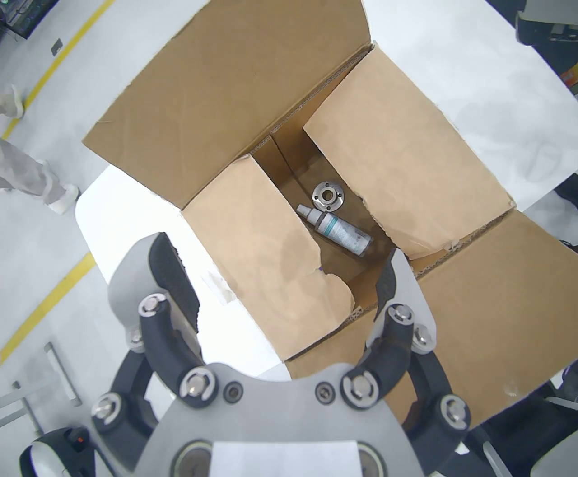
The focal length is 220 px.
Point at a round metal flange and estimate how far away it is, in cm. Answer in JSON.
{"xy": [328, 194], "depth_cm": 39.6}
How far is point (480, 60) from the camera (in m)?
0.338
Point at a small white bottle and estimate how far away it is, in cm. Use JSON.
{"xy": [335, 230], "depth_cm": 36.1}
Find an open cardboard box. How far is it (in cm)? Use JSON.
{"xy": [407, 168], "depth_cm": 23.8}
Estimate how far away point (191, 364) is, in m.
0.067
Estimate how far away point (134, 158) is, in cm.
22.8
